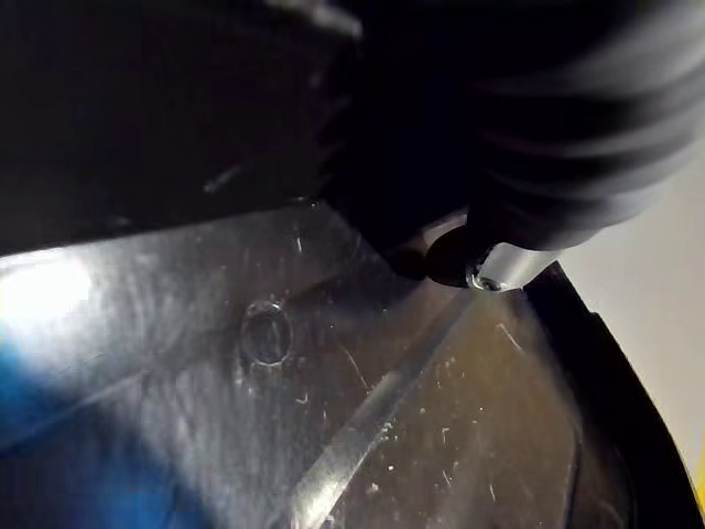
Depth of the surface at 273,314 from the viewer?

Around 8.0 centimeters.

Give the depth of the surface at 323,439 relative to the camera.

Around 8.0 centimeters.

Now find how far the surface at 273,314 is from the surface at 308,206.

Around 3.2 centimeters.

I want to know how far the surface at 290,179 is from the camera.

Around 8.2 centimeters.

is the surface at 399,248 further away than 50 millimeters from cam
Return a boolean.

True

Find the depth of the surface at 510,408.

Around 13.8 centimeters.

